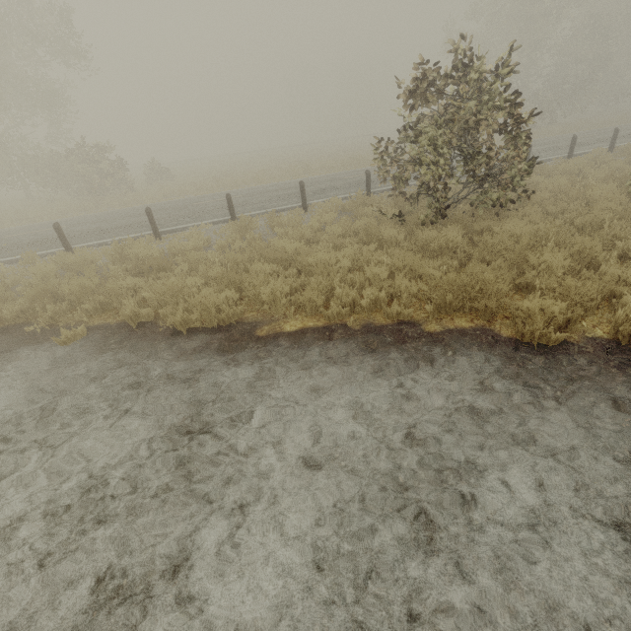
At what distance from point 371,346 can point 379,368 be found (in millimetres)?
458

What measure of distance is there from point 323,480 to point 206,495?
1.15m

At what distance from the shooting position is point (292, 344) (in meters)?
4.89

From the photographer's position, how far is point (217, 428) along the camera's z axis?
3740mm

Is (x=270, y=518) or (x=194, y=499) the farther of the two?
(x=194, y=499)

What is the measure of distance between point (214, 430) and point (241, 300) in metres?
3.14

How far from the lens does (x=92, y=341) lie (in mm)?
5699

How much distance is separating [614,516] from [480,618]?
141 centimetres

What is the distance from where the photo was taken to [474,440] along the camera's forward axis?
322cm

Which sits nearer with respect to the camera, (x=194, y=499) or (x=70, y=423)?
(x=194, y=499)

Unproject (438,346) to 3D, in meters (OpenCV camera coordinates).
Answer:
(1.74, 0.44, 4.46)

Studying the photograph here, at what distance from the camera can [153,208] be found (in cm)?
1458

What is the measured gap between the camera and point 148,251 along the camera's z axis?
7.73 metres

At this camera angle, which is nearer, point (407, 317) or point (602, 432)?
point (602, 432)

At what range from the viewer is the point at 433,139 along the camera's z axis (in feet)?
21.7

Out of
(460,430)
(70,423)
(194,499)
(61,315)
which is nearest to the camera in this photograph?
(194,499)

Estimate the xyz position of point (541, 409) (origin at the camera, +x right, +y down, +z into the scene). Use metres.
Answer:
(2.45, 1.02, 3.41)

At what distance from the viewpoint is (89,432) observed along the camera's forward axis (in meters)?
3.93

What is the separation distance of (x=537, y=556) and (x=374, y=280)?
13.9ft

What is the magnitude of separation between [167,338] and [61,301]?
12.2 ft

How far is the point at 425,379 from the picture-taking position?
13.1ft

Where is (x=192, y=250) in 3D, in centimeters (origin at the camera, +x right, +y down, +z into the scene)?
(-319, -168, 821)

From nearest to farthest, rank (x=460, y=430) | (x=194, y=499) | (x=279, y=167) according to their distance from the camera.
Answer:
(x=194, y=499)
(x=460, y=430)
(x=279, y=167)
